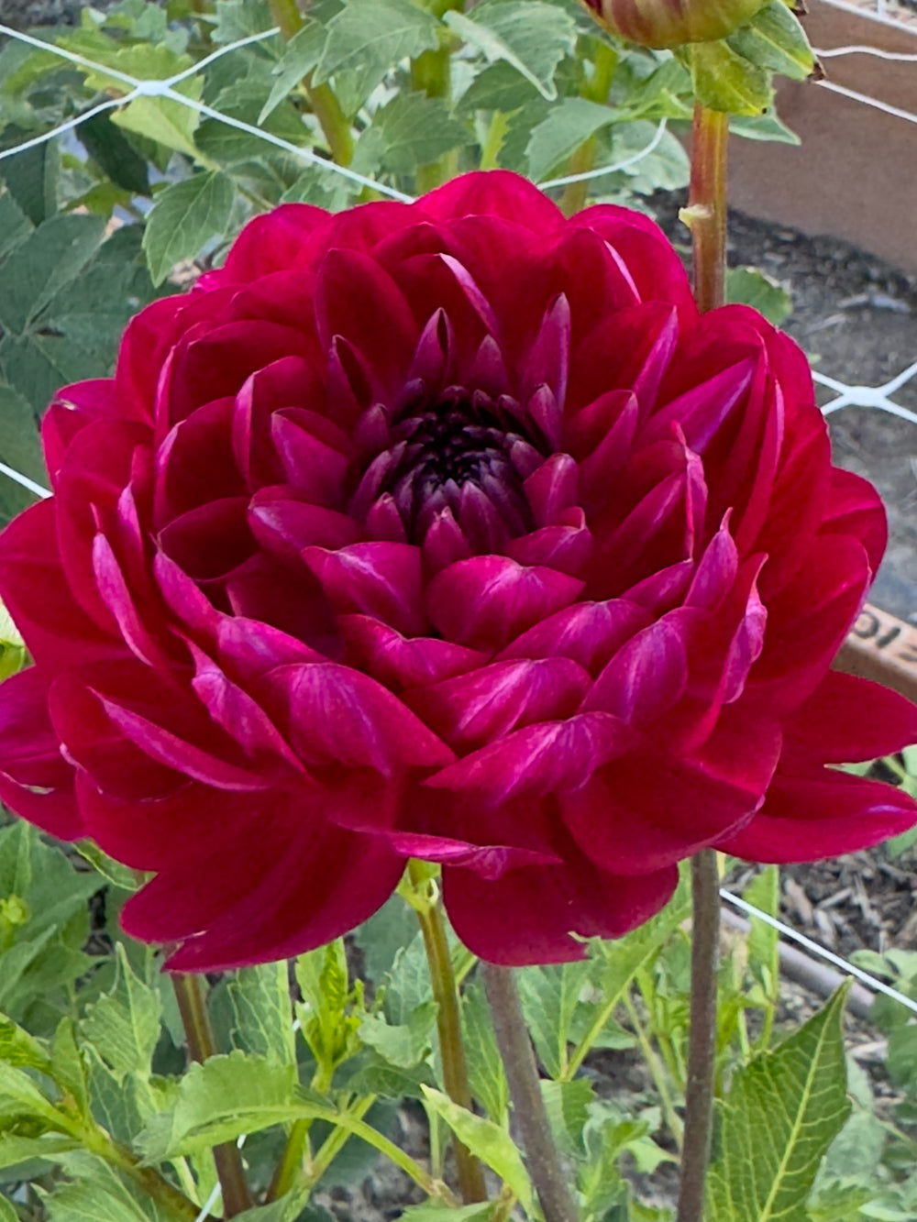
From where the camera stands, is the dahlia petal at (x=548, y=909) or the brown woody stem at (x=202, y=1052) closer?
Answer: the dahlia petal
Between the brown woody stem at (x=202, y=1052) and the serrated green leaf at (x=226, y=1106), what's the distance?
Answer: about 2.8 in
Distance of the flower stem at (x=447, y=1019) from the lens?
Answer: about 19.5 in
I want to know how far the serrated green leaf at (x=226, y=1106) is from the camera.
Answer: about 17.8 in
